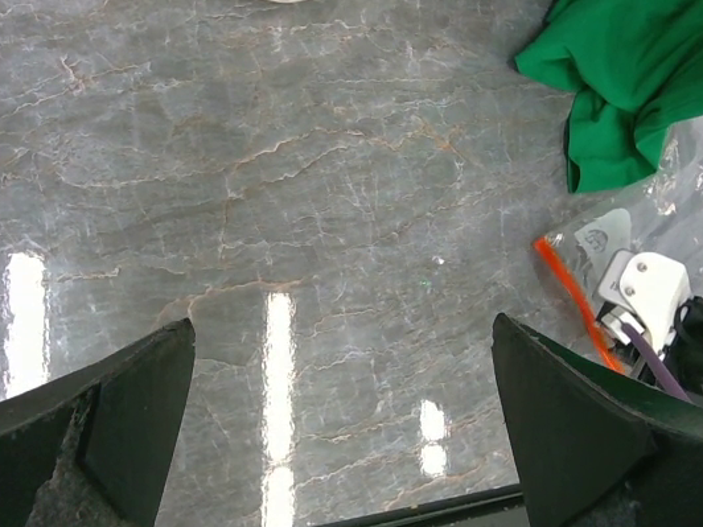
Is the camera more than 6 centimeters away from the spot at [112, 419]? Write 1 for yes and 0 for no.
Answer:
1
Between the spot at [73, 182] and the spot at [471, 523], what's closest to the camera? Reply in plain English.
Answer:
Closer: the spot at [73, 182]
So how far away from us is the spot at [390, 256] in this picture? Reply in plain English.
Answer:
41.0 centimeters from the camera.
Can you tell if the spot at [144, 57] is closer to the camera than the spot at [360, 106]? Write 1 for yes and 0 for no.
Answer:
1
